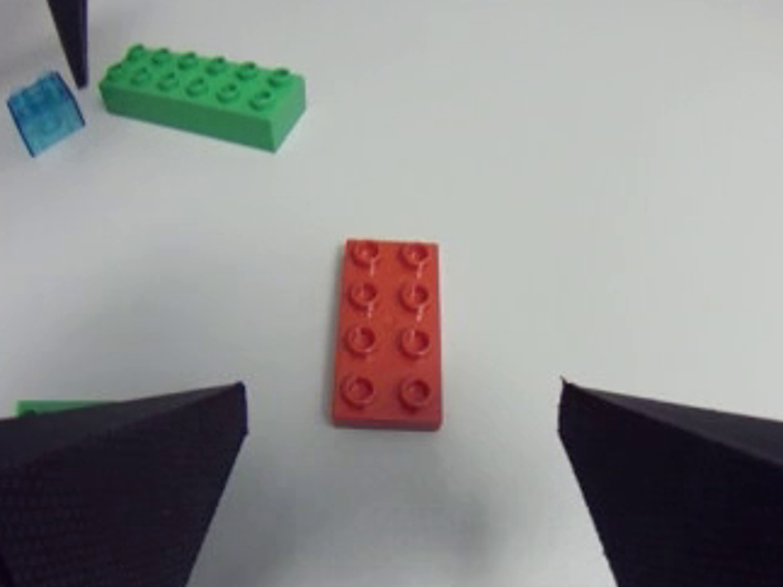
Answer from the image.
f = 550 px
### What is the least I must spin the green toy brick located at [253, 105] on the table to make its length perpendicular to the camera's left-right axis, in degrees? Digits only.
75

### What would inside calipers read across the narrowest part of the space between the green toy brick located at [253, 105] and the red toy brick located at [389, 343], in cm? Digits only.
6.1

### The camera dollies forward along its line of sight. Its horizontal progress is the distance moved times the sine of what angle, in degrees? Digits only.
32

